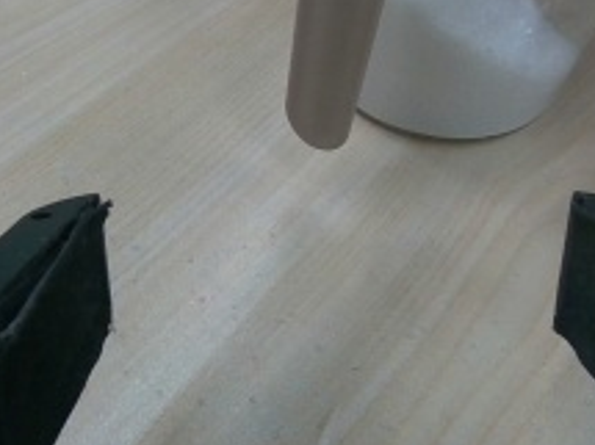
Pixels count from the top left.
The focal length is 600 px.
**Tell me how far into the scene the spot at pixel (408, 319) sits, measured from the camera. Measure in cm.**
I'd say 14.7 centimetres.

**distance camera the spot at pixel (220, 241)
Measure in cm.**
Approximately 15.5 centimetres.

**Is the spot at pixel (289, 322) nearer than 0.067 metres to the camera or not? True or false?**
False.

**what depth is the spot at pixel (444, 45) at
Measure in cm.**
It's 15.0 centimetres away.

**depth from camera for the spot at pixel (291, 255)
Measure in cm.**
15.4 centimetres, roughly.

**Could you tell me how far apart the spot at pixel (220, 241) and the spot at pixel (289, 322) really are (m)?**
About 0.028 metres, straight-line.

